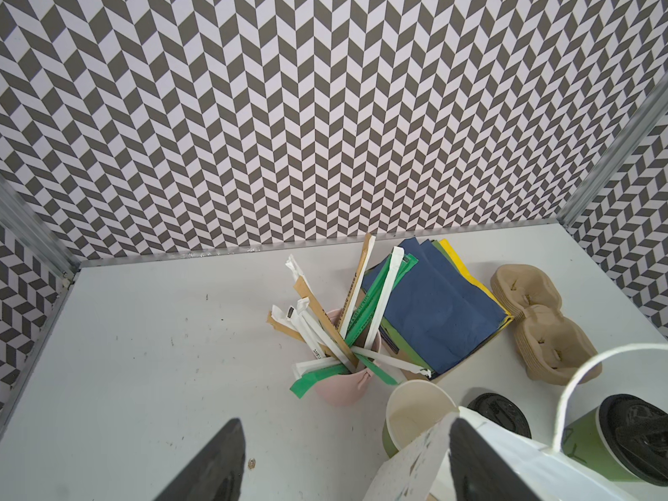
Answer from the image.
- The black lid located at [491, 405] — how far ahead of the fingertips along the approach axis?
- 8.9 inches
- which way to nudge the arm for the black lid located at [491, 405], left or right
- right
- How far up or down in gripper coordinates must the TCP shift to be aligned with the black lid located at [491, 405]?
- down: 10.8 inches
